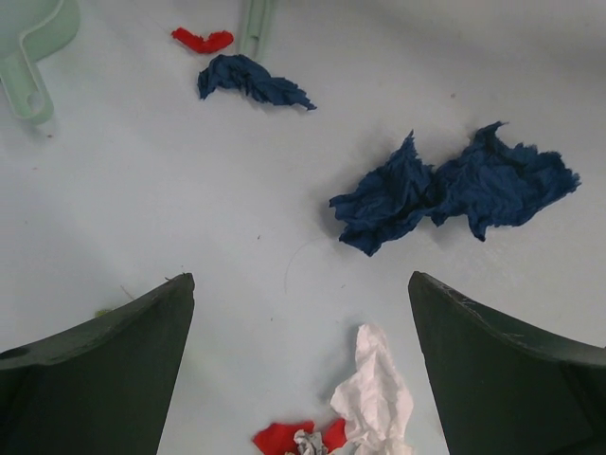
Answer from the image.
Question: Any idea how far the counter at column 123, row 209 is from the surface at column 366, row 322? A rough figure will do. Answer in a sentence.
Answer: The distance separating the counter at column 123, row 209 and the surface at column 366, row 322 is roughly 0.24 metres.

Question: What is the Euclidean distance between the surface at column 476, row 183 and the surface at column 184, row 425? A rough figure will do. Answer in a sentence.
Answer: In the real scene, the surface at column 476, row 183 and the surface at column 184, row 425 are separated by 0.32 metres, point to point.

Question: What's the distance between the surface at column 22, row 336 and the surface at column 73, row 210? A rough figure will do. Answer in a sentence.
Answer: Going straight from the surface at column 22, row 336 to the surface at column 73, row 210 covers 0.12 metres.

